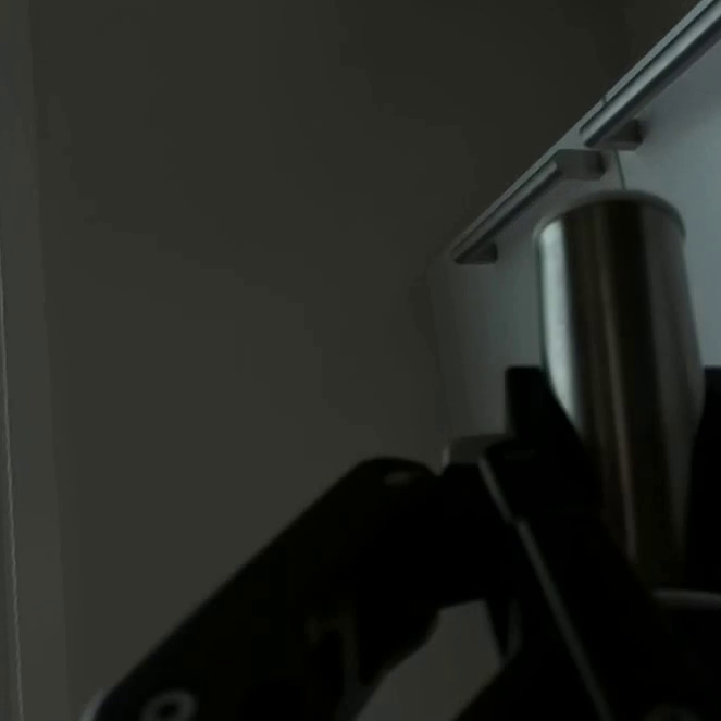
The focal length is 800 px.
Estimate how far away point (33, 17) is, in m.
0.70
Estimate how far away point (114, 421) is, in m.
0.65
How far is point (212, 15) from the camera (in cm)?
76.4
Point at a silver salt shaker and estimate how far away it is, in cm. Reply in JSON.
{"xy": [623, 319], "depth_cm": 14.1}
